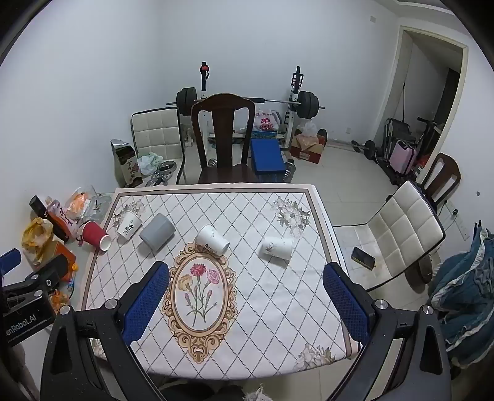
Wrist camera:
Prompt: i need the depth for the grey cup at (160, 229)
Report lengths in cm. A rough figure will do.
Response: About 55 cm.

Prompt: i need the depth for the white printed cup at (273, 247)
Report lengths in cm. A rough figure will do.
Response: About 55 cm.

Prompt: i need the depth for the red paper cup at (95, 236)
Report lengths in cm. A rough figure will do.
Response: About 51 cm.

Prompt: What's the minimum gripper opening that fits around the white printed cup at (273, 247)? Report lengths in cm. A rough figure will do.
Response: About 6 cm.

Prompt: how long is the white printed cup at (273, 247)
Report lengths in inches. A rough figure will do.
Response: About 4 in.

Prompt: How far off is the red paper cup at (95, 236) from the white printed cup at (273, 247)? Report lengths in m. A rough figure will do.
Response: About 0.62 m.

